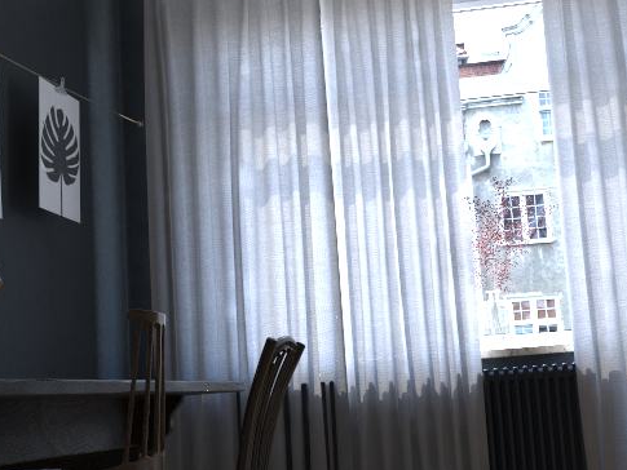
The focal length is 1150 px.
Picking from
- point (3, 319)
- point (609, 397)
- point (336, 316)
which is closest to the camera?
point (3, 319)

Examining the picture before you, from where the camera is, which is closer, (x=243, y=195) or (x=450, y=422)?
(x=450, y=422)

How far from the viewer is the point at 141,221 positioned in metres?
6.01

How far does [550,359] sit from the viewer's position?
17.9 ft

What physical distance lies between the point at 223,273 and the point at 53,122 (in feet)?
3.81

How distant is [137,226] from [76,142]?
859 millimetres

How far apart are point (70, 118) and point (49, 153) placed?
0.98 feet

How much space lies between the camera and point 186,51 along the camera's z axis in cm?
588

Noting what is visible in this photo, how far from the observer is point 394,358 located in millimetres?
5416

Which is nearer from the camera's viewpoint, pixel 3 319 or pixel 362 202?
pixel 3 319

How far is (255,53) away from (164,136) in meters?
0.62

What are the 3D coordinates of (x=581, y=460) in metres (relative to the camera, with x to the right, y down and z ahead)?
(1.26, 1.07, 5.37)

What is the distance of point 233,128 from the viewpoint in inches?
227

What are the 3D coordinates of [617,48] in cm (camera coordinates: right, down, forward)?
(145, -89, 536)

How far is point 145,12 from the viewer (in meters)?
5.94

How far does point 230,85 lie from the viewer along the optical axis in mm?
5800

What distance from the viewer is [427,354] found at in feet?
17.8

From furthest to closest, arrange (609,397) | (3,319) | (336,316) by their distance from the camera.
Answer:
(336,316) → (609,397) → (3,319)

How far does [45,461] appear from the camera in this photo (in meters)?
3.31

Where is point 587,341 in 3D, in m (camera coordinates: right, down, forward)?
(1.27, 0.50, 5.26)

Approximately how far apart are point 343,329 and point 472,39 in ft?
5.60

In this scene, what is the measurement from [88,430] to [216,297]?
2.75m
